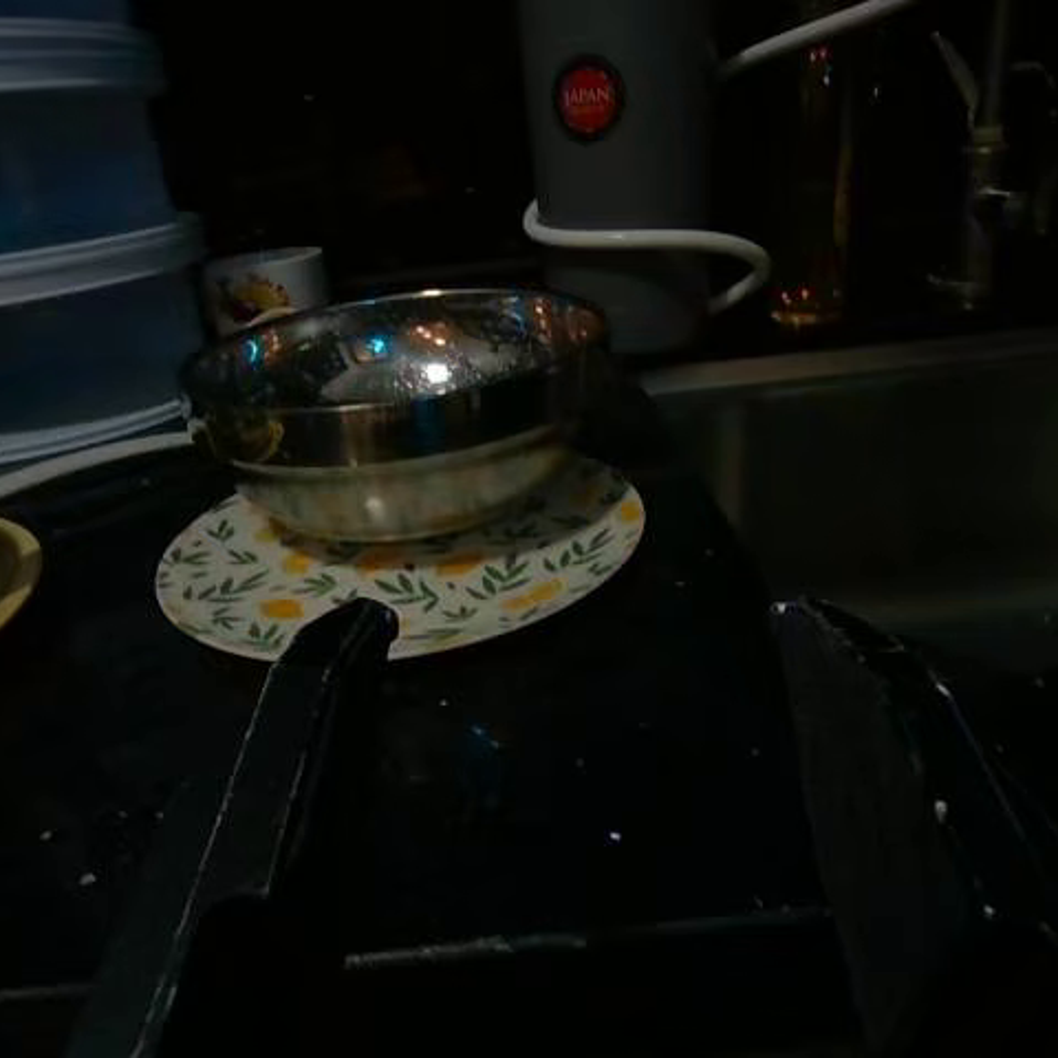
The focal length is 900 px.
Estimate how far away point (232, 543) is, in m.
0.380
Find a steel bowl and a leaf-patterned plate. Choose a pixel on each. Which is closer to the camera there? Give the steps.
Steel bowl: at (400, 417), depth ≈ 29.8 cm
Leaf-patterned plate: at (239, 583), depth ≈ 35.1 cm
Comparison: 29.8 < 35.1
Answer: steel bowl
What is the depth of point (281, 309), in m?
0.617
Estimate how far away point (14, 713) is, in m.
0.293
